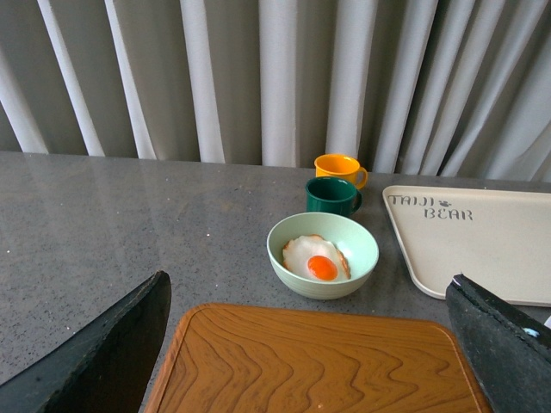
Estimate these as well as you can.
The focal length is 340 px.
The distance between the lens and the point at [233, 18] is 58 cm.
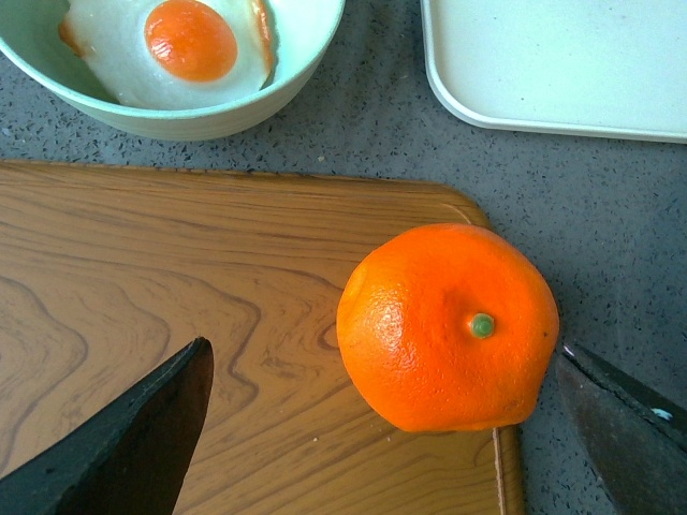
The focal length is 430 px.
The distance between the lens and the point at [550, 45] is 26 cm.
